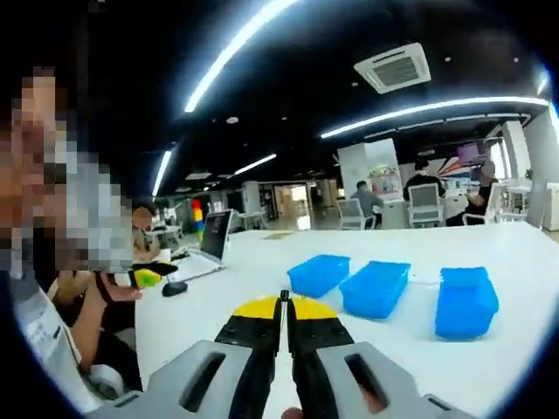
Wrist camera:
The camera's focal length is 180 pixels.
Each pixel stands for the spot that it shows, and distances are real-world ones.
> For the log: distance between the point at (310,232) and the point at (200,117)? Reply in plain English.
2.71 metres
> For this image, determine the depth of the point at (365,293). Reply in plain English.
Depth: 0.31 metres.
> For the point at (310,232) and the point at (418,195), which is farther from the camera? Reply in plain English.
The point at (418,195) is further.
> Estimate depth: the point at (297,202). Reply in plain English.
Roughly 4.71 metres from the viewpoint.
> How far is the point at (200,117) from me, looking through this camera? Reply in plain English.
Roughly 2.62 metres from the viewpoint.
> I'd like the distance from the camera to the point at (399,223). Reply in plain English.
Roughly 2.60 metres from the viewpoint.
> Range to the point at (169,78)? Reply in plain English.
Around 1.50 metres.
> how far is it the point at (297,202) to the point at (365,293)
Reply in plain English.
Around 4.42 metres, point to point.
